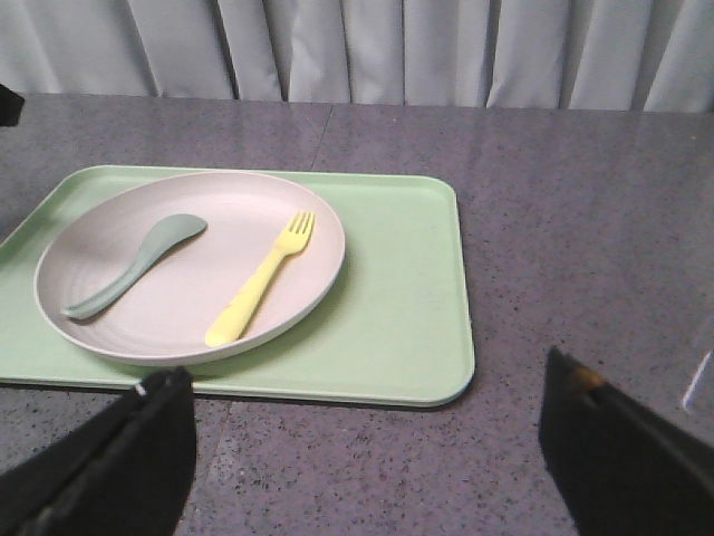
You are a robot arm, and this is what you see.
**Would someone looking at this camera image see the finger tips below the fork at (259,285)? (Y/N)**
Y.

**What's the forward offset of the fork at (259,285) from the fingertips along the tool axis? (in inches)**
11.1 in.

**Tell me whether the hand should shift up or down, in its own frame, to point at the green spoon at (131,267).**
Down.

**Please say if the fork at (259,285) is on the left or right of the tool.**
Left.

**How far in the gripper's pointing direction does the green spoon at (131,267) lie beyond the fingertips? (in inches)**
12.1 in.

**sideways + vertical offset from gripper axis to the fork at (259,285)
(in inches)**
3.0 in left and 3.8 in down.

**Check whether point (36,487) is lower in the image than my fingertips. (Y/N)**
Y.

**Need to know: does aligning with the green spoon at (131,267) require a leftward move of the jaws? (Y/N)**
Y.

